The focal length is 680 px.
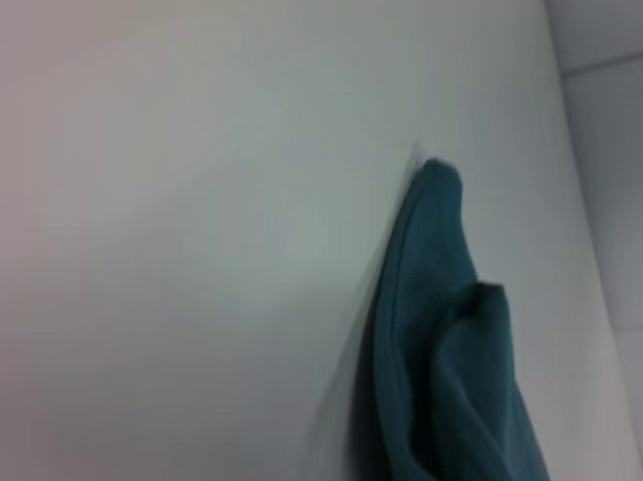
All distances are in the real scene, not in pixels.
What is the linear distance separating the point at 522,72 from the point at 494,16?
0.327 feet

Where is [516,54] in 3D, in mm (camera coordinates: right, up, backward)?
(182, 173, -642)

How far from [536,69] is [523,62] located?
77 mm

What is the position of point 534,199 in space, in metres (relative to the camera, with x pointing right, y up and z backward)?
(0.187, 0.036, -0.605)

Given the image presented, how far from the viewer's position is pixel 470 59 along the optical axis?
0.465 m

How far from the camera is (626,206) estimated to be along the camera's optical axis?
0.921 metres

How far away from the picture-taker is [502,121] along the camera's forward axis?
1.742 feet

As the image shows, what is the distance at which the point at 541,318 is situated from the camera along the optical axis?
1.796ft

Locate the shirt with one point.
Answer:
(453, 360)

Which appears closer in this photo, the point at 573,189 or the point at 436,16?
the point at 436,16

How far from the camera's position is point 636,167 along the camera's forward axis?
895 millimetres

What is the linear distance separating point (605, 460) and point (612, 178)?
0.371 metres

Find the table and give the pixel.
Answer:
(180, 249)

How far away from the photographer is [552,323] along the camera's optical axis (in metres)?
0.585

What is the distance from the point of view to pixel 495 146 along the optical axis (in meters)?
0.496

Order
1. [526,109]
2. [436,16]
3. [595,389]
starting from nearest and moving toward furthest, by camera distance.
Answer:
[436,16], [526,109], [595,389]

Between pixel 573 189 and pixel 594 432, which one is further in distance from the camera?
pixel 573 189

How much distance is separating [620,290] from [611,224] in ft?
0.344

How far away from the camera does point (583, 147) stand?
2.978ft
